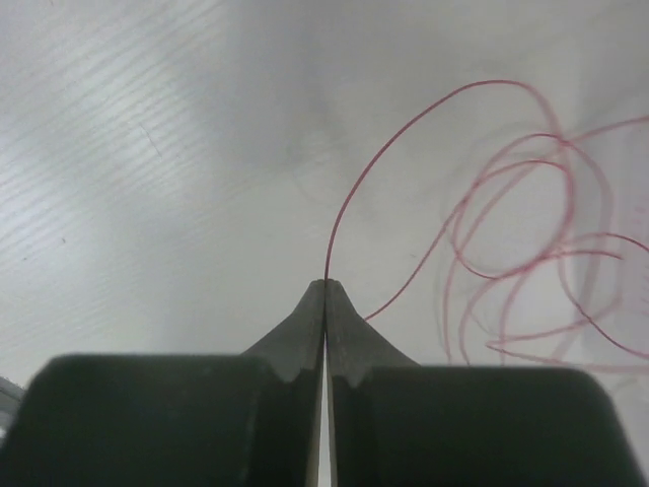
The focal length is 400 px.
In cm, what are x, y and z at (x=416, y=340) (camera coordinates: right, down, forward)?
(6.3, 6.4, 27.5)

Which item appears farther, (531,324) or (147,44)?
(531,324)

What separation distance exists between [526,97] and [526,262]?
105 mm

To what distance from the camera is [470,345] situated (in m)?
0.286

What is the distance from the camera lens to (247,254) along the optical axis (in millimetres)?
212

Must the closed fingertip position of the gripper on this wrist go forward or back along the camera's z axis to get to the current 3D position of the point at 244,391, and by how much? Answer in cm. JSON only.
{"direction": "back", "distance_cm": 11.6}

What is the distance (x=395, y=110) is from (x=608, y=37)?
0.099m

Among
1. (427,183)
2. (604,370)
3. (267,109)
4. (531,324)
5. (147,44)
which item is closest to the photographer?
(147,44)

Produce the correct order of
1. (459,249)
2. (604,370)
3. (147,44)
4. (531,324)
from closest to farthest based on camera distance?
(147,44) < (459,249) < (531,324) < (604,370)

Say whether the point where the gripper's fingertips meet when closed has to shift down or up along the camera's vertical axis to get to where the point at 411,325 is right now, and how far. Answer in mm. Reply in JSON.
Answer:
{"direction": "down", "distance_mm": 34}

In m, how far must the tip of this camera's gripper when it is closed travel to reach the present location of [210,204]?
0.080

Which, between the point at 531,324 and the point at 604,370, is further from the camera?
the point at 604,370

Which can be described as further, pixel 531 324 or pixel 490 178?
pixel 531 324

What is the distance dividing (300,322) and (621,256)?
0.246m

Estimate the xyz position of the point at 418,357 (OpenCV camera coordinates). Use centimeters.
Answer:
(6.7, 7.9, 28.6)

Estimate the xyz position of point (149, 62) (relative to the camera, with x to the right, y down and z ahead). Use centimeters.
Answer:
(-6.9, -7.3, 15.3)

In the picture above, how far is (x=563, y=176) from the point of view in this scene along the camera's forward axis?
21.3 cm

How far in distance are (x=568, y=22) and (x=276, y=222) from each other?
0.518 feet

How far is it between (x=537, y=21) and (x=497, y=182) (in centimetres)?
7.5

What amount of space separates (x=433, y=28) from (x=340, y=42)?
0.039 meters

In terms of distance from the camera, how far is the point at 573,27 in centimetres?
16.9

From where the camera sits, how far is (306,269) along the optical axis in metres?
0.224

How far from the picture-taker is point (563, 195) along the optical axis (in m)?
0.221

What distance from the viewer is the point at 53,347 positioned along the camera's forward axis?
229mm

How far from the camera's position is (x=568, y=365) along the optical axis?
0.319 metres

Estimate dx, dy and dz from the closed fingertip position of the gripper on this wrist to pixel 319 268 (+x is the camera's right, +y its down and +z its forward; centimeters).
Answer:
(-0.2, -0.6, 7.6)

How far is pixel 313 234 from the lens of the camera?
0.695ft
